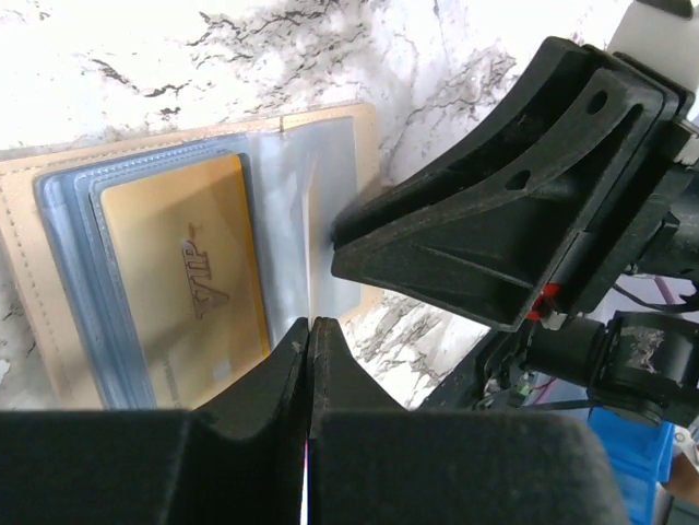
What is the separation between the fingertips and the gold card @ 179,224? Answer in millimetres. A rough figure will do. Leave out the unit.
54

